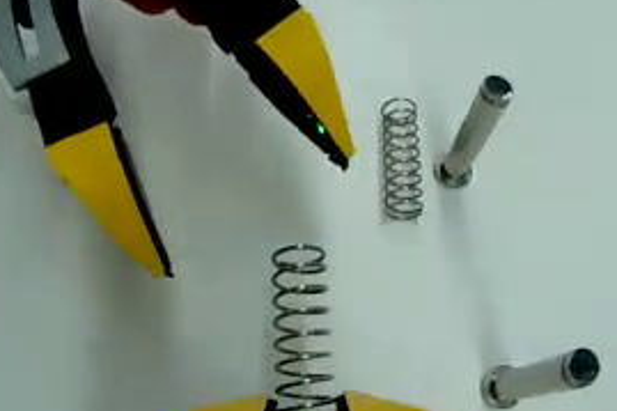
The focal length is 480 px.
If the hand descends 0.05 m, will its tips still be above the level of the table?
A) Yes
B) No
B

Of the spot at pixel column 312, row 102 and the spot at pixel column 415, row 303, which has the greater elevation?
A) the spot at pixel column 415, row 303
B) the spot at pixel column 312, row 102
B

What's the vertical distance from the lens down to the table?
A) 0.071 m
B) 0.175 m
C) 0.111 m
B

